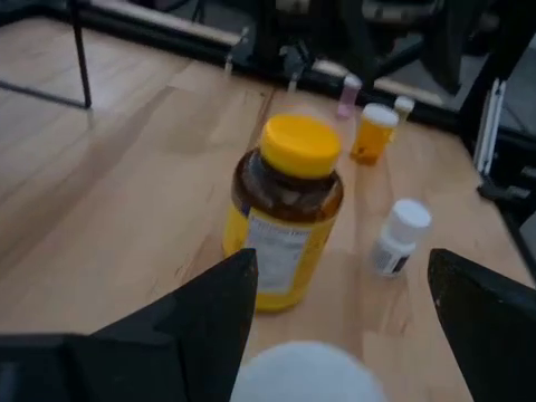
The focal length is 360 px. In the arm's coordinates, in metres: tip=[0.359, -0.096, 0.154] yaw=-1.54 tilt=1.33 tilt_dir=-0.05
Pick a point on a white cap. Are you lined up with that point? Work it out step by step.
White cap: pixel (376, 113)
Going straight down, the gripper lands: below the picture
Error right in the picture ≈ 0.092 m
Error up in the picture ≈ 0.363 m
Picture right, in the arm's axes = (cos(yaw), sin(yaw)) = (cos(-1.54), sin(-1.54)) = (0.031, -1.000)
Picture up, in the arm's axes = (-sin(yaw), cos(yaw)) = (1.000, 0.031)
Move = error right × picture right + error up × picture up = 0.092 × (0.031, -1.000) + 0.363 × (1.000, 0.031) = (0.366, -0.081) m
Target = tip + move = (0.359, -0.096) + (0.366, -0.081) = (0.725, -0.177) m
Length of the move = √(0.366² + (-0.081)²) = 0.375 m
Lined up (within 0.02 m)? 0.375 ≥ 0.02, so no
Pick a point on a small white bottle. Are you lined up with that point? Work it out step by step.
Small white bottle: pixel (407, 225)
Going straight down, the gripper lands: below the picture
Error right in the picture ≈ 0.096 m
Error up in the picture ≈ 0.160 m
Picture right, in the arm's axes = (cos(yaw), sin(yaw)) = (cos(-1.54), sin(-1.54)) = (0.031, -1.000)
Picture up, in the arm's axes = (-sin(yaw), cos(yaw)) = (1.000, 0.031)
Move = error right × picture right + error up × picture up = 0.096 × (0.031, -1.000) + 0.160 × (1.000, 0.031) = (0.163, -0.091) m
Target = tip + move = (0.359, -0.096) + (0.163, -0.091) = (0.522, -0.187) m
Length of the move = √(0.163² + (-0.091)²) = 0.187 m
Lined up (within 0.02 m)? 0.187 ≥ 0.02, so no
